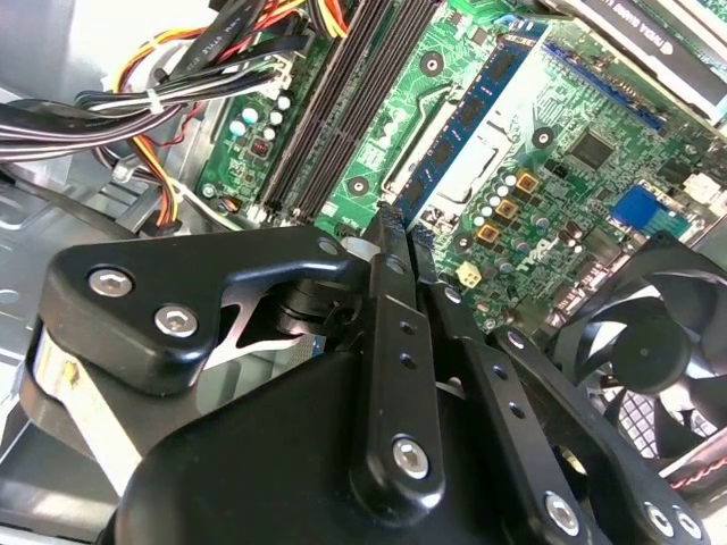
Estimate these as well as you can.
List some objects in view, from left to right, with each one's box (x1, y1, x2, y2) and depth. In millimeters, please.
black cable bundle: [0, 104, 181, 164], 161 mm
black cable bundle: [170, 0, 266, 78], 158 mm
green motherboard: [198, 0, 727, 333], 252 mm
black cooling fan: [551, 233, 727, 459], 203 mm
blue heatsink: [611, 185, 691, 237], 264 mm

